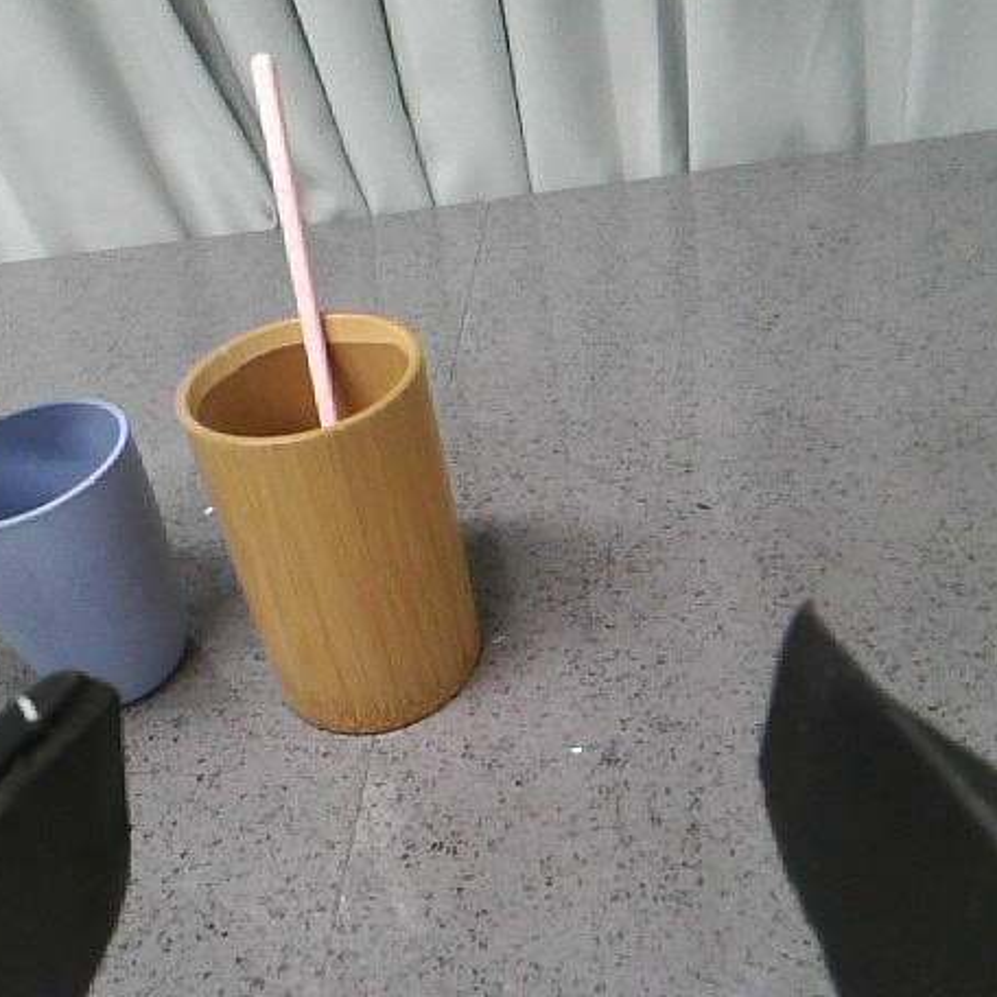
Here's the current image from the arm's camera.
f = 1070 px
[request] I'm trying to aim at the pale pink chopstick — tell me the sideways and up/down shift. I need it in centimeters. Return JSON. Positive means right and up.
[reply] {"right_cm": -5.6, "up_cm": 6.2}
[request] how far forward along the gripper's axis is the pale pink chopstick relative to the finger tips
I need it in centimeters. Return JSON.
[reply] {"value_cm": 28.5}
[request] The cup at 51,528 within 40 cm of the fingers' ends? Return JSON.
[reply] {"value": true}
